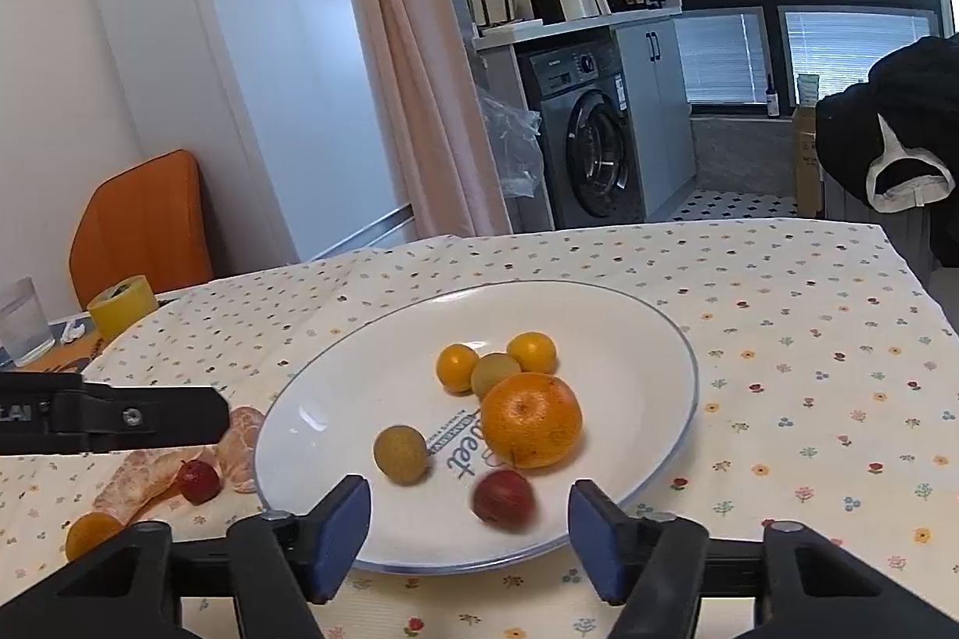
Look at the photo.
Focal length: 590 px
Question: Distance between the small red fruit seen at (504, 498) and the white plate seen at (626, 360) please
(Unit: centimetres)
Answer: 10.5cm

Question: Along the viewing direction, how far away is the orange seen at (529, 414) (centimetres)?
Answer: 24.0cm

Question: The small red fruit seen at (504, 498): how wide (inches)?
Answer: 1.0in

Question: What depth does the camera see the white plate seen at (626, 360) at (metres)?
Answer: 0.282m

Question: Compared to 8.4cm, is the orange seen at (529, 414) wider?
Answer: nope

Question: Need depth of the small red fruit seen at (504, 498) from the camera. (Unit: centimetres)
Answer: 21.7cm

